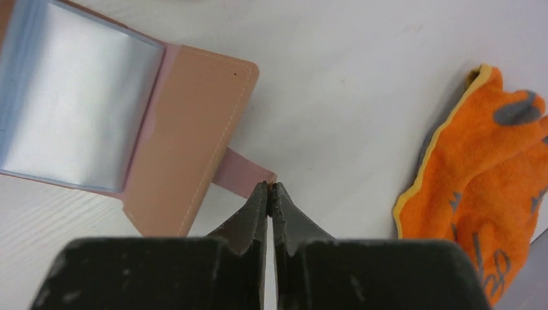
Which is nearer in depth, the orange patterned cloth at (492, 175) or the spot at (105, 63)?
The spot at (105, 63).

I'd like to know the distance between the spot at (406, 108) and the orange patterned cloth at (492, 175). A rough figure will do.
105mm.

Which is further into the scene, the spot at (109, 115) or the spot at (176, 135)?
The spot at (109, 115).

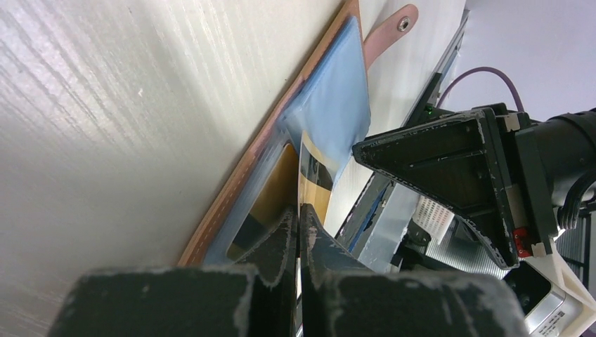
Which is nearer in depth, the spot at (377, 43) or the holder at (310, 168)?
The holder at (310, 168).

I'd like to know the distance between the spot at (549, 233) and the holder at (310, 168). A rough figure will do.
146mm.

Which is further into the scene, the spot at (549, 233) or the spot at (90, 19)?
The spot at (549, 233).

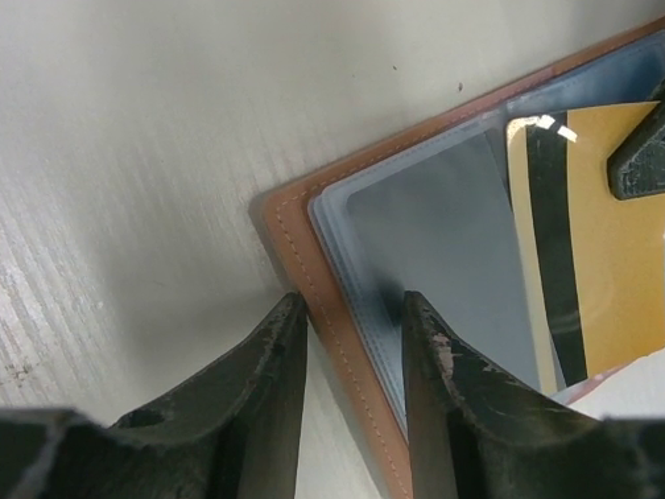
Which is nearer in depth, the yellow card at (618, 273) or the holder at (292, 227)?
The holder.

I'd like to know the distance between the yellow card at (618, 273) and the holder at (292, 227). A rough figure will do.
104mm.

